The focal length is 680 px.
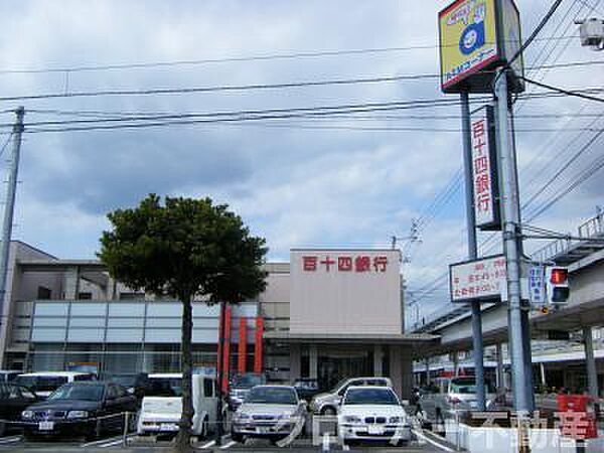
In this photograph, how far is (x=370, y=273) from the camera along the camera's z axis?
38.5 m

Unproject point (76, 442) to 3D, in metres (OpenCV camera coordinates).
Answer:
(-5.90, 5.64, 17.75)

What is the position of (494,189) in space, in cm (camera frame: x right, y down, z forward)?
(664, -127, 2341)

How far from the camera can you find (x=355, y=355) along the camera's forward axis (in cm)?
3947

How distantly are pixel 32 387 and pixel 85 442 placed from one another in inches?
444

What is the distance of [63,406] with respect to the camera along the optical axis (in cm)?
1781

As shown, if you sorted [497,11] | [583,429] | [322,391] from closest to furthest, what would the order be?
1. [583,429]
2. [497,11]
3. [322,391]

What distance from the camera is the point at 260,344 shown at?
39.8 m

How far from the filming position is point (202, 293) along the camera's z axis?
1700cm

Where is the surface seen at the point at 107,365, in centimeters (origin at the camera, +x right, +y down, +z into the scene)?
(-1168, 836, 4075)

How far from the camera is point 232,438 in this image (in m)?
18.5

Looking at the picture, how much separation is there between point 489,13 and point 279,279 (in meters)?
27.0

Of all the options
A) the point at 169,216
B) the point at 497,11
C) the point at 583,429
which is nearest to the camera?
the point at 583,429

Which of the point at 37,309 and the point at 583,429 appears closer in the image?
the point at 583,429

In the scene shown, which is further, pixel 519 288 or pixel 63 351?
pixel 63 351

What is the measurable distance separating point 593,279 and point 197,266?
15.6 m

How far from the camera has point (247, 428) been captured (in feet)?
56.3

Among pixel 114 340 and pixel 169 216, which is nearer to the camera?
pixel 169 216

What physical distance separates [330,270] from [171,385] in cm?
1738

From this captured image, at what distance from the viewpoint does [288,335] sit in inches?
1427

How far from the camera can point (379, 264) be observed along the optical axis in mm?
38562

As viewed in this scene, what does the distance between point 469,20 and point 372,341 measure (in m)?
18.3

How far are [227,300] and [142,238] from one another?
309cm
